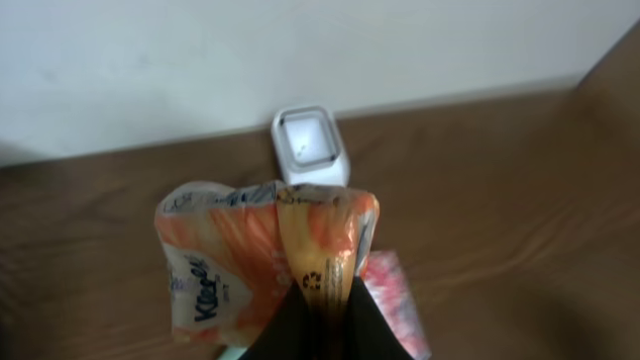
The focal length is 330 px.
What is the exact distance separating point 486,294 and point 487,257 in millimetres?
60

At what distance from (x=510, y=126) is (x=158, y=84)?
2.180 ft

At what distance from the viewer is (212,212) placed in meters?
0.10

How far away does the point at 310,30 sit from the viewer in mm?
430

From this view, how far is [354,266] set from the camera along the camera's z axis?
0.08 meters

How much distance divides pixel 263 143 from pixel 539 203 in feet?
1.63

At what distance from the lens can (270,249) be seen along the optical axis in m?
0.09

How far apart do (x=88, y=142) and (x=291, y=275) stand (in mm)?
483

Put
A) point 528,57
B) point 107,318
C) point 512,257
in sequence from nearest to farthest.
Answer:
point 107,318 < point 512,257 < point 528,57

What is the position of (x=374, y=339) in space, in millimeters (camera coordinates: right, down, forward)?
(10, 30, 61)

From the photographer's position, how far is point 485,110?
0.70 metres

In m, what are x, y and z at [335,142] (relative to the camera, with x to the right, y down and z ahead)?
(0.022, -0.054, 0.473)

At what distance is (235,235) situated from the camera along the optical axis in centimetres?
9.3

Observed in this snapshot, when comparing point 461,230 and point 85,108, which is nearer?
point 85,108

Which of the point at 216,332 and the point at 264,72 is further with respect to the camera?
the point at 264,72

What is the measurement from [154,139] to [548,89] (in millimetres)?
875

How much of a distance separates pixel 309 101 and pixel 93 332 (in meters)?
0.42

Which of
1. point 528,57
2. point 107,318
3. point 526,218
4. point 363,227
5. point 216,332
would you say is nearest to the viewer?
point 363,227

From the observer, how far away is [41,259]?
39.2 centimetres

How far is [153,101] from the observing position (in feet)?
1.43

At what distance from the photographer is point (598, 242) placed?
21.63 inches

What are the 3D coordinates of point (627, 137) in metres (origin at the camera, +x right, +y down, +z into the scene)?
(0.701, -0.098, 0.736)
